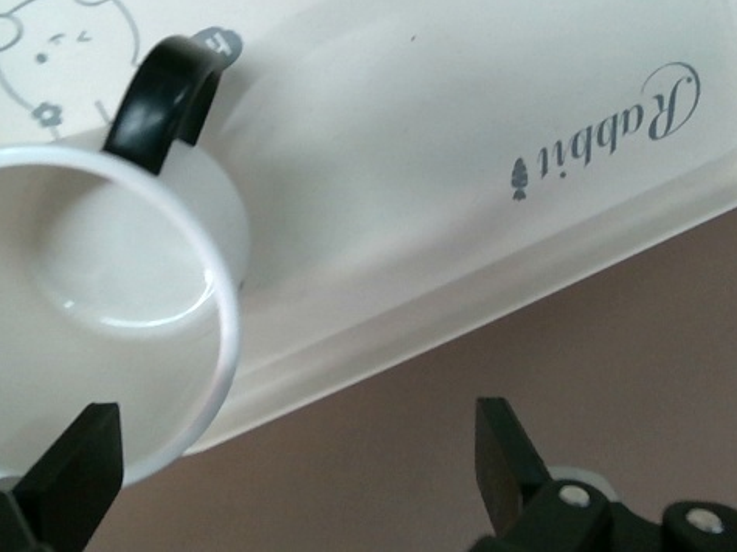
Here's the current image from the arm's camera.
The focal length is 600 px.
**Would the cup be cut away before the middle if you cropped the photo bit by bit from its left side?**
yes

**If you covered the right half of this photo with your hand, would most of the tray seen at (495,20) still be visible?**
no

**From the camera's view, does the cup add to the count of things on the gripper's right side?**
no

